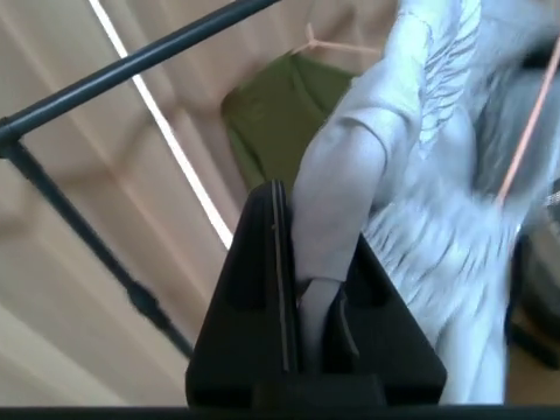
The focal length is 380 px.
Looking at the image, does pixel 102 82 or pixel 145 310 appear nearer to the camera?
pixel 102 82

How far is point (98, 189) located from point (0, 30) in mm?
269

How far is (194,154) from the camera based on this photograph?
2.176 ft

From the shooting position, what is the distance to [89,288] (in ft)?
2.47

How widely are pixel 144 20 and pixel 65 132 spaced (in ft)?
0.71

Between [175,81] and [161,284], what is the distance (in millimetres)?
433

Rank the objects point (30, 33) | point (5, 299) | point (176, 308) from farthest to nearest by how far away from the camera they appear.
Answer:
1. point (176, 308)
2. point (5, 299)
3. point (30, 33)

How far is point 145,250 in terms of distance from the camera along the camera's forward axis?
75.7cm

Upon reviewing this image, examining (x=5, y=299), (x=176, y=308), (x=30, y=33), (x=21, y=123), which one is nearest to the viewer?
(x=21, y=123)

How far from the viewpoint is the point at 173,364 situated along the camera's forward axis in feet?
3.19

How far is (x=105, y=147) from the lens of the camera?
63.4cm

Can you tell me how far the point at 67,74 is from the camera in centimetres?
55.2

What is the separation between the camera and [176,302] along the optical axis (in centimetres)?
85.1

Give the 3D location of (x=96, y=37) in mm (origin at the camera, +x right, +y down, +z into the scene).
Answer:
(-262, -245, 523)

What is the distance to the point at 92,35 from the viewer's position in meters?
0.52

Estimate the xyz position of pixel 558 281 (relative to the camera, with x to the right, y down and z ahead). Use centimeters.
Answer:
(59.2, 15.3, 83.1)

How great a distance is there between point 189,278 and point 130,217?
8.30 inches

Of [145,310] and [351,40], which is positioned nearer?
[145,310]

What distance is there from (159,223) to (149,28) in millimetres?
356

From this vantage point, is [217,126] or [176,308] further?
[176,308]

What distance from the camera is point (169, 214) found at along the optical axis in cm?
73.2

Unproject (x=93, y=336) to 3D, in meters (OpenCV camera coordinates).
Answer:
(-0.395, 0.267, 0.780)

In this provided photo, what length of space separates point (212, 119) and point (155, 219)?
0.23 m
